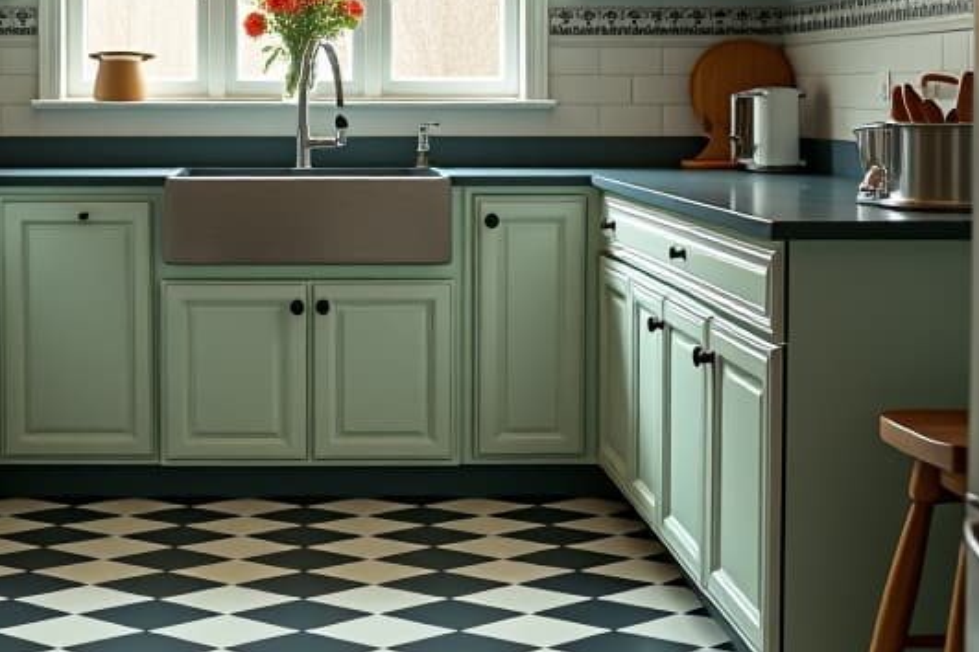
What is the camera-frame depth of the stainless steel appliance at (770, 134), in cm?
517.6
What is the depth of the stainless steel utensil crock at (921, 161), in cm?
341.2
